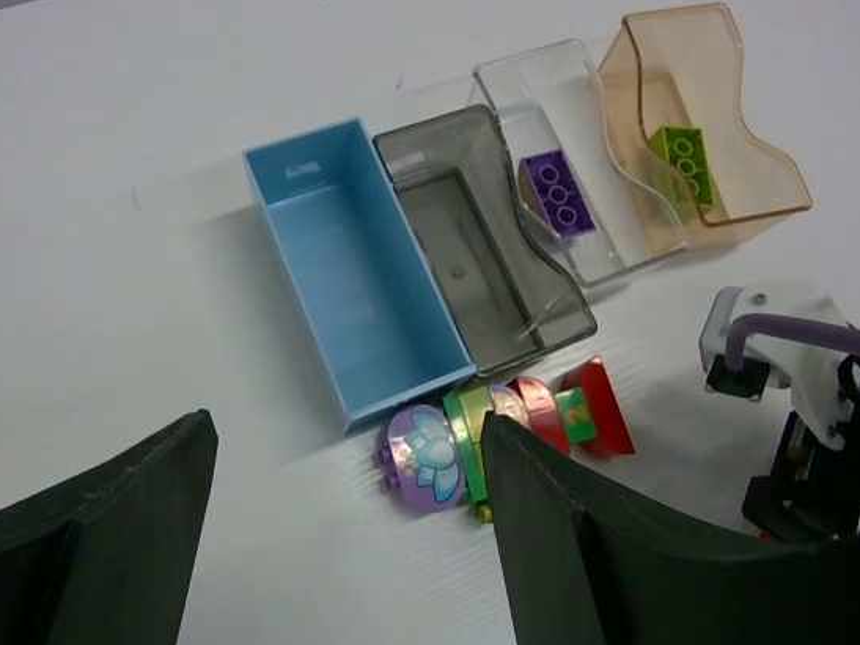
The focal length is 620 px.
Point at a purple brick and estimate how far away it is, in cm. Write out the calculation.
Position in the image: (558, 192)
Opposite edges: (538, 155), (574, 237)
Apparent size = sqrt((574 - 538)^2 + (237 - 155)^2) = 90 px
Real size: about 6.3 cm
Depth = focal length * real size / apparent size = 620 * 6.3 / 90 = 43.4 cm
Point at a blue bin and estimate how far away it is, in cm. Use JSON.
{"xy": [337, 232], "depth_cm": 41.7}
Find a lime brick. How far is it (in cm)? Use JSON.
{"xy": [684, 156], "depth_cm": 43.6}
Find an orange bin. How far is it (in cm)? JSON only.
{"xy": [746, 129], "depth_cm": 42.5}
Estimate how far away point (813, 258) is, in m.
0.45
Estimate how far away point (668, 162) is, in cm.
42.5
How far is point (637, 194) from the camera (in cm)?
45.0
